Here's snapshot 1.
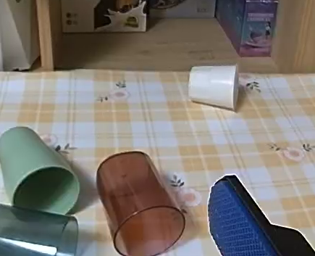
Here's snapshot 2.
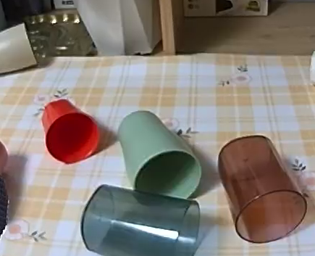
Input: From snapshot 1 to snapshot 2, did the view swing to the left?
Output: yes
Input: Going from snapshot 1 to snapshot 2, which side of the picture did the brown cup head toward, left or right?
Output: right
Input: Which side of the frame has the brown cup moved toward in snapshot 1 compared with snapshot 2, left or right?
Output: left
